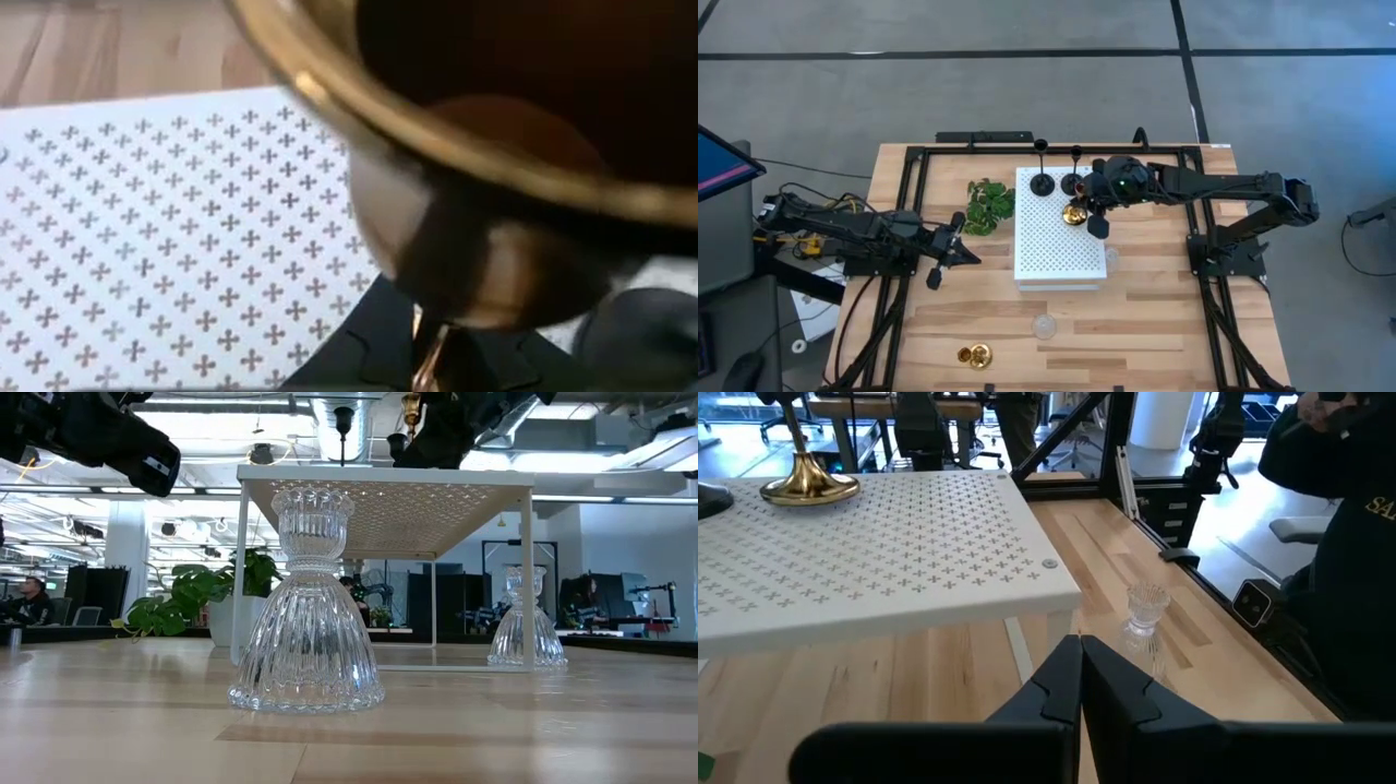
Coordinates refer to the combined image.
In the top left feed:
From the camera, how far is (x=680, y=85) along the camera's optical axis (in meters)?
0.071

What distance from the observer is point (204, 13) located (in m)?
0.513

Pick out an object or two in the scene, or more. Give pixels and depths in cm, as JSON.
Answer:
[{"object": "gold cup", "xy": [529, 87], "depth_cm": 7.9}]

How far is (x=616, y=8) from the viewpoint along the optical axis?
0.241ft

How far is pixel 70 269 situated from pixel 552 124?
0.590ft

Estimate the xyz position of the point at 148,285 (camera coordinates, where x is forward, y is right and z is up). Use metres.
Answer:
(0.188, -0.072, -0.033)

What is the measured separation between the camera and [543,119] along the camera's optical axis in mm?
78

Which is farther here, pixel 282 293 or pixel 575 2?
pixel 282 293

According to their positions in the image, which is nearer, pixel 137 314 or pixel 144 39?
pixel 137 314

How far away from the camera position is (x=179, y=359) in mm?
172

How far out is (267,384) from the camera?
0.168m

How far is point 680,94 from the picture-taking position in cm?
7.1

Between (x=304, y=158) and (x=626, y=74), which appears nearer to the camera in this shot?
(x=626, y=74)

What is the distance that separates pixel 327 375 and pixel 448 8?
0.054m

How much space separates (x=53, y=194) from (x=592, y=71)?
0.207 m

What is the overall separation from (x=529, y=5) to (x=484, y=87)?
13mm

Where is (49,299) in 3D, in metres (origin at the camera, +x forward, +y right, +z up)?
(0.185, -0.106, -0.037)

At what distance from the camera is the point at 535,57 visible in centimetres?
7.8
